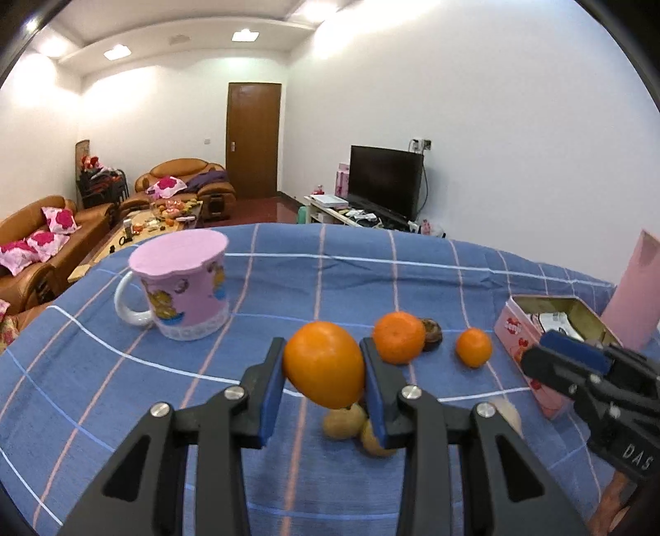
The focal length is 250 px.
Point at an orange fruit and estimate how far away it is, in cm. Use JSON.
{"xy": [321, 361], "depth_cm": 9.3}
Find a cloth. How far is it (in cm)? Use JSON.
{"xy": [338, 486], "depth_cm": 11.7}
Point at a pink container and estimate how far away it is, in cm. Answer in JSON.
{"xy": [180, 270], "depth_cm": 17.8}
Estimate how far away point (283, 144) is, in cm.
388.4
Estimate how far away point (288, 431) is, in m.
0.151
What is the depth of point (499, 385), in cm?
18.3
